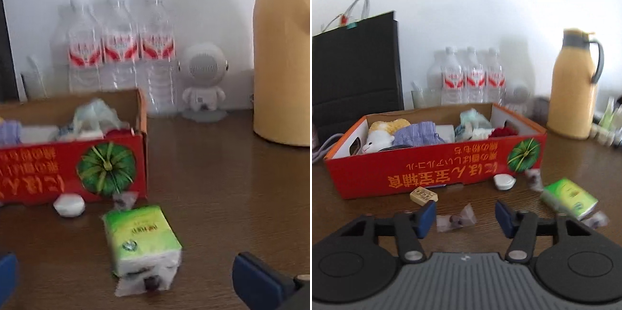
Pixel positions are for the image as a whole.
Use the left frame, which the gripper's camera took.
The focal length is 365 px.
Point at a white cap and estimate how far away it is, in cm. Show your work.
Position in the image: (68, 205)
Edges: (53, 205), (85, 205)
Apparent size = 85 − 53 = 32 px
Real size ≈ 3.2 cm
Depth = focal length × real size ÷ apparent size = 365 × 3.2 ÷ 32 = 36.5 cm
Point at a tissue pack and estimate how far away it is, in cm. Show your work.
Position in the image: (143, 239)
Edges: (111, 254), (179, 242)
Apparent size = √((179 − 111)² + (254 − 242)²) = 69 px
Real size ≈ 5.2 cm
Depth = focal length × real size ÷ apparent size = 365 × 5.2 ÷ 69 = 27.5 cm
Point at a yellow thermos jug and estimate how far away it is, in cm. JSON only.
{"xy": [298, 41], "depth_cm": 41.3}
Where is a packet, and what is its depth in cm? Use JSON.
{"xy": [147, 281], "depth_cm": 25.0}
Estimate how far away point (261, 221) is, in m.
0.314
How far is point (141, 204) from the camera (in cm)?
36.6
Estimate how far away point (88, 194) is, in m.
0.371
